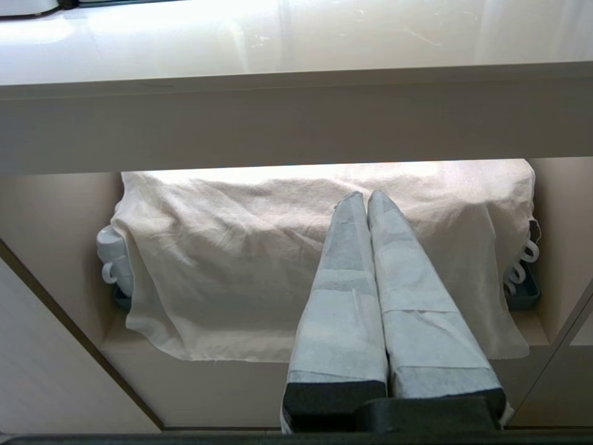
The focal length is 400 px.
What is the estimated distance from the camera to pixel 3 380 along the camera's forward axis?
34.70 inches

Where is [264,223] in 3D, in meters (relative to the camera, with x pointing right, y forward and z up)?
(-0.054, 0.713, -0.002)

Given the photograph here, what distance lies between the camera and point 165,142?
442 mm

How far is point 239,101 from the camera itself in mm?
397

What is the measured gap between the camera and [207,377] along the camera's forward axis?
83.6cm

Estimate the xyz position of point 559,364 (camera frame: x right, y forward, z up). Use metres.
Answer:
(0.498, 0.711, -0.268)

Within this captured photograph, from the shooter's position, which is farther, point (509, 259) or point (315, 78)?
point (509, 259)

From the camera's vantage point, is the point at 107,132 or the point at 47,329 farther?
the point at 47,329

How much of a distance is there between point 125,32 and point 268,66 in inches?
9.16

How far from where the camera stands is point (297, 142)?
428mm

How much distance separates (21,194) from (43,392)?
534mm

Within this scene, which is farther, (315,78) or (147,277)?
(147,277)

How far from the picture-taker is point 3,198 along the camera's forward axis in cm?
58.4

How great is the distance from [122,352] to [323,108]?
650 millimetres

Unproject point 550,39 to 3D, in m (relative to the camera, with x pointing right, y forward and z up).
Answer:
(0.252, 0.378, 0.182)

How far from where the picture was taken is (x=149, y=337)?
30.70 inches

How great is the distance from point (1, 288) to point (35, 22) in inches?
15.44

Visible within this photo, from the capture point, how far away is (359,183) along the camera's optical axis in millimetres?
713

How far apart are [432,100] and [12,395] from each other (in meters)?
1.060

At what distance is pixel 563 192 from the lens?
62.0 centimetres

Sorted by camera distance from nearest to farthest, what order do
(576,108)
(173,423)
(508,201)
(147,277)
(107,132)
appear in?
(576,108) → (107,132) → (508,201) → (147,277) → (173,423)

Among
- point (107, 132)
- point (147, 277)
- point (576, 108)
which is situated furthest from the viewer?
point (147, 277)

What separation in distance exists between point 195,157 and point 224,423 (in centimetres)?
79.0
